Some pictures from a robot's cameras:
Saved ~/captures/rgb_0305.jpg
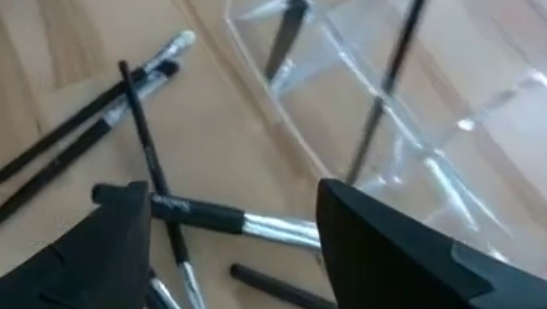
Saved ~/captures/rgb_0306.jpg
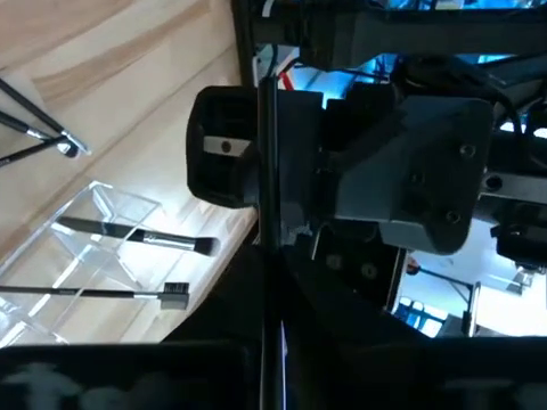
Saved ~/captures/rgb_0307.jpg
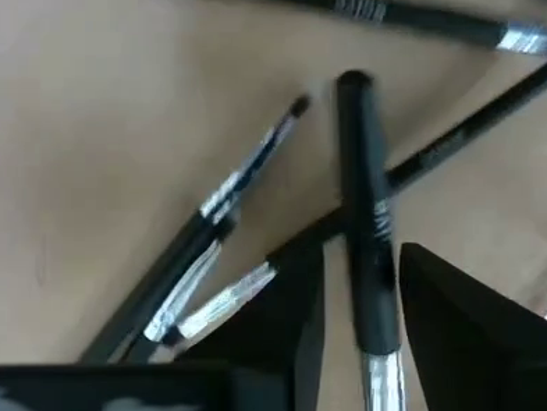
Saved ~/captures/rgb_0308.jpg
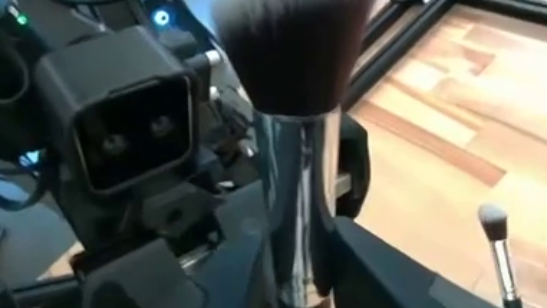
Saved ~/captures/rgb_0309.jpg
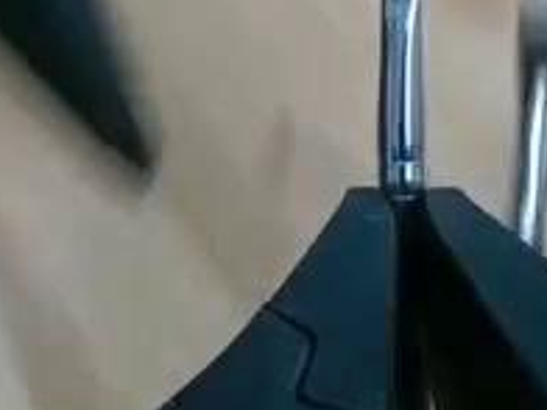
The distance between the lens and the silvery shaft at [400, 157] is 102 millimetres.
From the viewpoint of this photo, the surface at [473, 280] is 82 millimetres away.
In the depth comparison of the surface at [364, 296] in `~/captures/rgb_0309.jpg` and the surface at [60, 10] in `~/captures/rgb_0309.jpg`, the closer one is the surface at [364, 296] in `~/captures/rgb_0309.jpg`.
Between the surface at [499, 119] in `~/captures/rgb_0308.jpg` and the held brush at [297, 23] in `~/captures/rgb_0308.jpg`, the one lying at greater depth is the surface at [499, 119] in `~/captures/rgb_0308.jpg`.
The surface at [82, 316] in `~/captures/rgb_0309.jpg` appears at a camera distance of 322 millimetres.
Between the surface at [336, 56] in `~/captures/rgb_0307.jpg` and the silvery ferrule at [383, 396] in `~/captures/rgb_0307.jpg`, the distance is 83 millimetres.
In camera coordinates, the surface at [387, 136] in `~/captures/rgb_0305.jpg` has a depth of 281 millimetres.
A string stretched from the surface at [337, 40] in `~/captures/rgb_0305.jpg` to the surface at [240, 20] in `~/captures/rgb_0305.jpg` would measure 58 millimetres.
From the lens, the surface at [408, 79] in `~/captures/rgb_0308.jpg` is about 586 millimetres away.
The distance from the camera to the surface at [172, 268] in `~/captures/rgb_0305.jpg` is 225 millimetres.
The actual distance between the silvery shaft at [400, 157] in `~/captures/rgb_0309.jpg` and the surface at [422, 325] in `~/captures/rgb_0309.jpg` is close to 18 millimetres.
